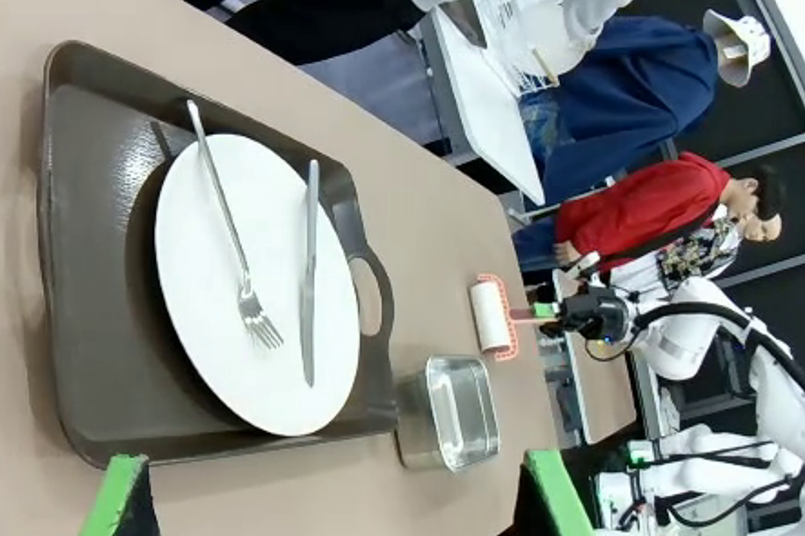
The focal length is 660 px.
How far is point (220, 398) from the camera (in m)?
0.450
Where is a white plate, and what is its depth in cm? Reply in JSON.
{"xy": [258, 380], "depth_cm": 50.7}
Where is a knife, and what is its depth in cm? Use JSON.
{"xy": [315, 168], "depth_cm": 62.7}
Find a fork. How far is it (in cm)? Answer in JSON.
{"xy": [258, 322], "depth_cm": 52.1}
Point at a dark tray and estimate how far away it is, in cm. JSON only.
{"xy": [133, 395], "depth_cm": 41.3}
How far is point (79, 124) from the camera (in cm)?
43.2
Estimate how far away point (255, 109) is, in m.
0.632
